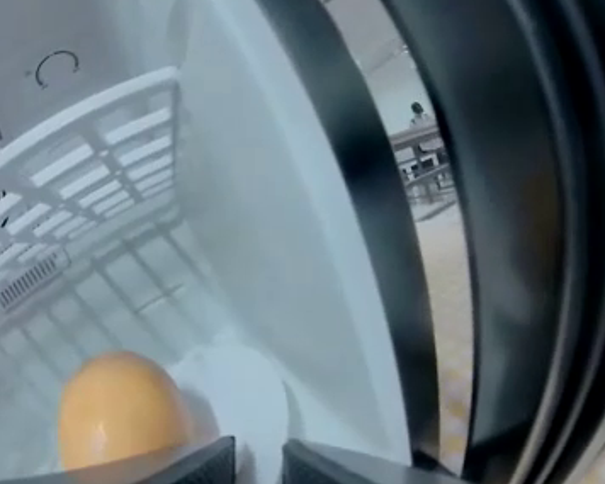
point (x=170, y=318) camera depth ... 20.7 centimetres
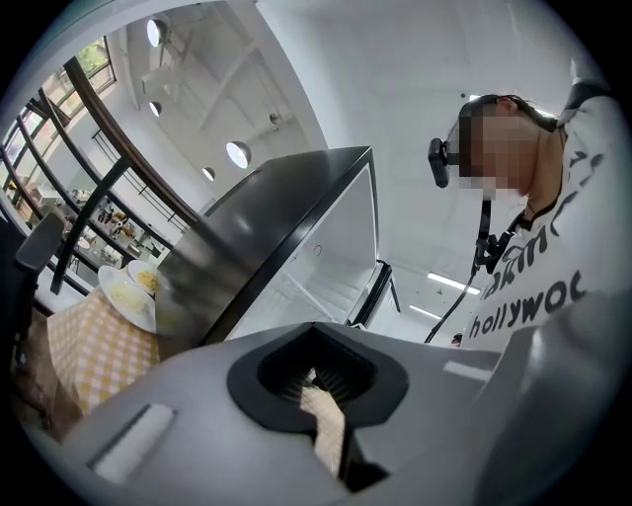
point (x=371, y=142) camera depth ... 183.6 centimetres
